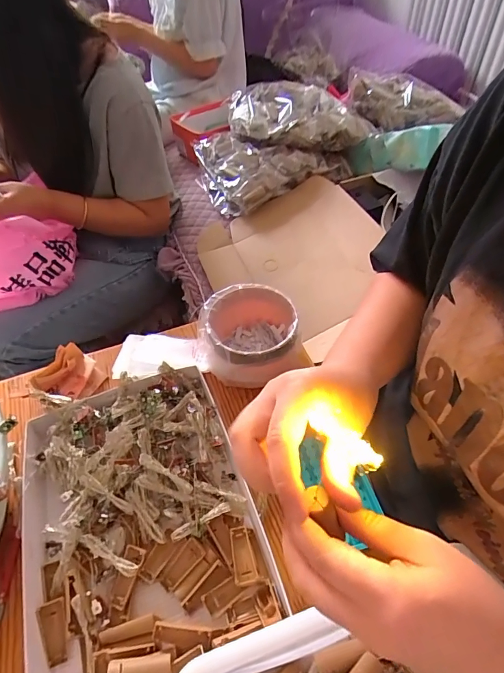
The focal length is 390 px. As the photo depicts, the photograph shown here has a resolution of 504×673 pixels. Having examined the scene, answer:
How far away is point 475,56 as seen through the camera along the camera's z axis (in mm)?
1371

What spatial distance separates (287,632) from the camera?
0.275 meters

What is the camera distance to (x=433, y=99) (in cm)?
92.0

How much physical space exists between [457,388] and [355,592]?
0.512 ft

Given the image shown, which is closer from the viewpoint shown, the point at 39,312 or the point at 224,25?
the point at 39,312

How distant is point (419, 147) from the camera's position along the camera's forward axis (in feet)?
2.656

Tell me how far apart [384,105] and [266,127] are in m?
0.301

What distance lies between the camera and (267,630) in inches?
10.93

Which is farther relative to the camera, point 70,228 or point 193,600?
point 70,228

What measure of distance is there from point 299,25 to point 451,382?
2108 mm

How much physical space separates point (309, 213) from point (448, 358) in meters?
0.628

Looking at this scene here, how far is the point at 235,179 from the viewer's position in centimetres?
88.2

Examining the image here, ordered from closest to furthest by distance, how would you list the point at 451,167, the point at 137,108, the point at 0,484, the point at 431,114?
the point at 451,167
the point at 0,484
the point at 137,108
the point at 431,114

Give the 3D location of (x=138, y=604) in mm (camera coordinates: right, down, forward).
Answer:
(-107, 252, 364)

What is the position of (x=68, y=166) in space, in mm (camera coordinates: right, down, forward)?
(-400, -370, 843)

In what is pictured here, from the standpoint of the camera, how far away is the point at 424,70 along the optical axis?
126.6cm

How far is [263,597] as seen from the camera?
1.182 feet

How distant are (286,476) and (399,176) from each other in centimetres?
81.4

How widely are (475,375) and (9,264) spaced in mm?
784

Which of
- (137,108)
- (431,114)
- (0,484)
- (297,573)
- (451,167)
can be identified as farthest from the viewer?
(431,114)

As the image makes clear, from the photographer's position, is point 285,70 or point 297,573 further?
point 285,70

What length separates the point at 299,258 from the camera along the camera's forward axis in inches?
31.13

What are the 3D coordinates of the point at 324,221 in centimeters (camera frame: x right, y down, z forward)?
(15.4, -24.6, 82.5)
